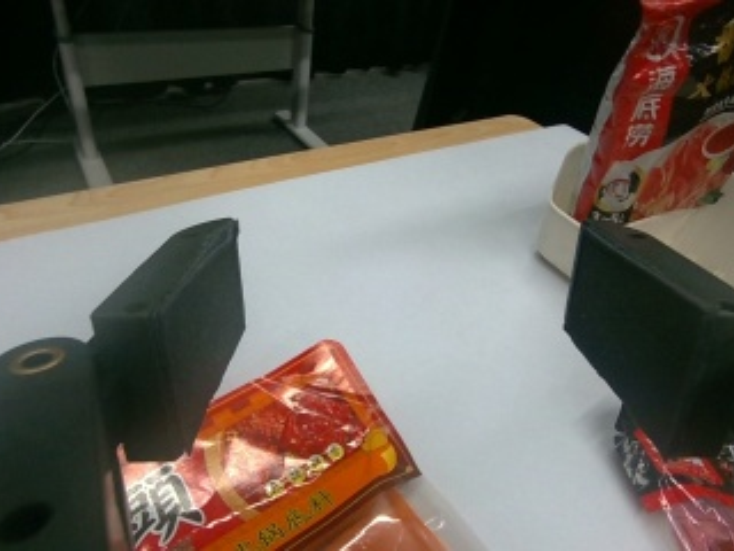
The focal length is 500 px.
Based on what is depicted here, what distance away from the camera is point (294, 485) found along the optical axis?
23.3cm

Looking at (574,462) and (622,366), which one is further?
(574,462)

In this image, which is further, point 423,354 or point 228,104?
point 228,104

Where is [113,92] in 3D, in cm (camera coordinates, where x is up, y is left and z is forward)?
(71.8, 99.6, 195.6)

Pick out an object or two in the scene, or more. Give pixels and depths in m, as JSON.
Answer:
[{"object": "orange packet", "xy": [269, 460], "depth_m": 0.240}, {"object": "sauce packet", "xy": [696, 104], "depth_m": 0.328}]

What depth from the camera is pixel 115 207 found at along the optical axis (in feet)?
1.36

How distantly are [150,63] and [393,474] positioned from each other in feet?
5.58

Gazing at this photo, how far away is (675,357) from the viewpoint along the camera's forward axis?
75 mm

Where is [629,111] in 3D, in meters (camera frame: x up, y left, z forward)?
(0.107, -0.171, 0.319)

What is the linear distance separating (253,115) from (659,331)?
2187mm

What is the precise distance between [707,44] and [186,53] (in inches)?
65.21

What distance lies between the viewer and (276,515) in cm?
22.1

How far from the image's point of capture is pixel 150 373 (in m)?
0.07

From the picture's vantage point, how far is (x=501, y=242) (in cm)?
43.6

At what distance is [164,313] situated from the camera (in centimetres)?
7.3

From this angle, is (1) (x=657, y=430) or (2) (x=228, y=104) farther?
(2) (x=228, y=104)

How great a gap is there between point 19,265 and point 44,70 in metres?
1.85

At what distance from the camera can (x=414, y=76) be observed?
2715 mm
